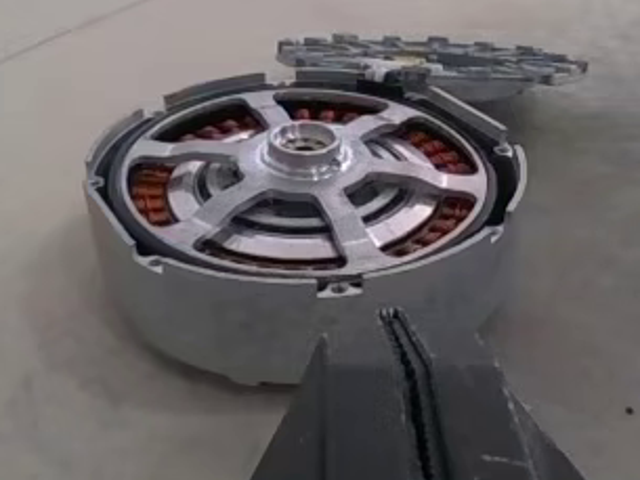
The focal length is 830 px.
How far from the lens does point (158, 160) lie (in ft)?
0.569

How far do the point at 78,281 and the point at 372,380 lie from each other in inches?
4.94

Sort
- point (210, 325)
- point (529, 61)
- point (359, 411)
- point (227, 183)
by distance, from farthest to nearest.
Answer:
point (529, 61)
point (227, 183)
point (210, 325)
point (359, 411)

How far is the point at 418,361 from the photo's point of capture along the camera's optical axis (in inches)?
3.10

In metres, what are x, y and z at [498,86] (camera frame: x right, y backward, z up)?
(0.047, -0.219, 0.040)

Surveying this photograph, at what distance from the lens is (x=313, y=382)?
3.06 inches

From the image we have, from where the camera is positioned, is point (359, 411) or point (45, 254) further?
point (45, 254)

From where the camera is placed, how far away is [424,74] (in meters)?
0.199

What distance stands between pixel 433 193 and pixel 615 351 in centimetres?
4.8

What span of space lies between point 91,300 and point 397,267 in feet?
0.242

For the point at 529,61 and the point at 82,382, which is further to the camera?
the point at 529,61

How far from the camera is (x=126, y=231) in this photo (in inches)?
5.98

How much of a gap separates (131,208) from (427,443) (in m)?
0.102

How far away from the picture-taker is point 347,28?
1.030ft

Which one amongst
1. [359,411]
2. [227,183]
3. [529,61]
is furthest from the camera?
[529,61]

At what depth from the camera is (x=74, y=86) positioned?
0.891 ft

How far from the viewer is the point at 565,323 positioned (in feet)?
0.559

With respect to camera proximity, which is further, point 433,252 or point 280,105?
point 280,105

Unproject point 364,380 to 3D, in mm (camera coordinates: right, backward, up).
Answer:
(4, -75, -13)

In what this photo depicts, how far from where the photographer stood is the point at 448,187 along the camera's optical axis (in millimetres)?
164

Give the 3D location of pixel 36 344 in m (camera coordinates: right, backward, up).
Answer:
(-0.058, -0.167, -0.022)

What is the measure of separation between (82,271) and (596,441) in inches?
4.56
